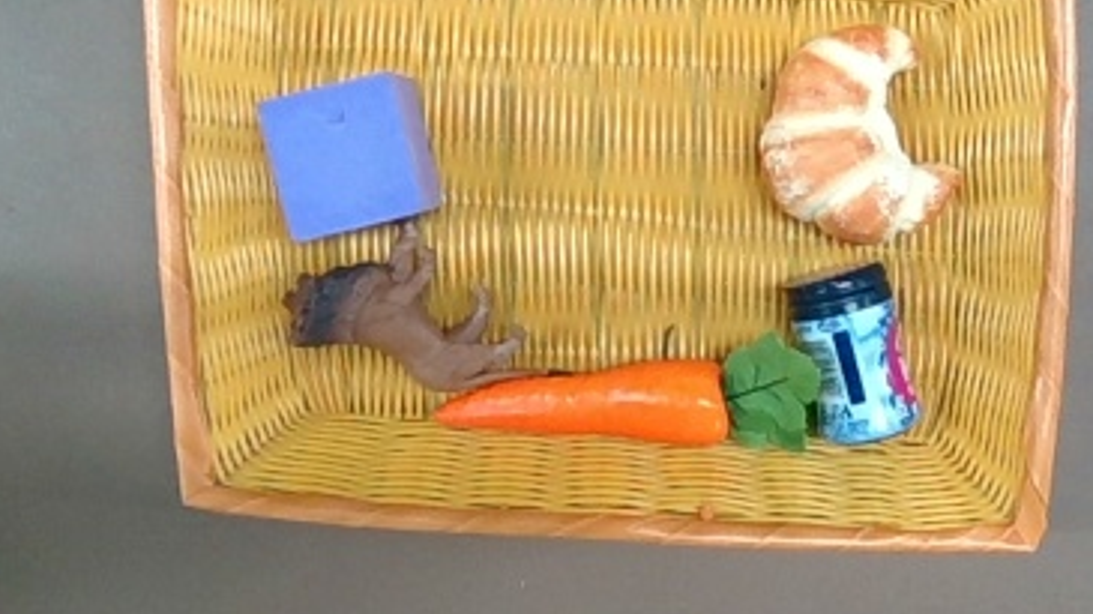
Not the length, the width: how wide is the small can located at <842, 312>? Use cm. Return JSON.
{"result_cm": 4}
Grasp planning: width of the purple cube located at <348, 148>? Use cm. Return JSON.
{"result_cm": 7}
Please compute the straight-line distance between the brown toy animal located at <354, 301> and the yellow basket located at <594, 28>. Use cm. Return JSON.
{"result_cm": 17}
The brown toy animal located at <354, 301> is how far from the camera? Use cm. Return JSON.
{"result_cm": 54}
Could you estimate how far the yellow basket located at <594, 28> is from the camera? Use cm. Return JSON.
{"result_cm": 55}
